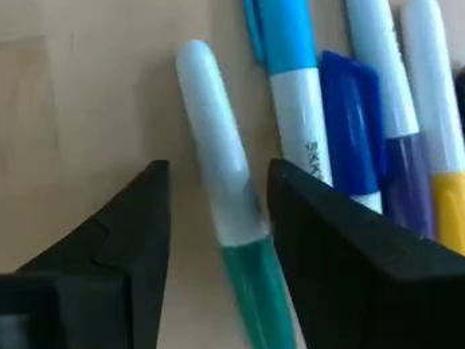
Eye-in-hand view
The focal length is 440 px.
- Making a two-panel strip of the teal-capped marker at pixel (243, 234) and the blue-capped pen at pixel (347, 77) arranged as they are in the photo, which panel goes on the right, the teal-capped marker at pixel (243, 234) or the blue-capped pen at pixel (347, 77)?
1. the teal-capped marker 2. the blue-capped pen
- 2
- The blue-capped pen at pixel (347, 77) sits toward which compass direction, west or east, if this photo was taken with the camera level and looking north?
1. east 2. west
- 1
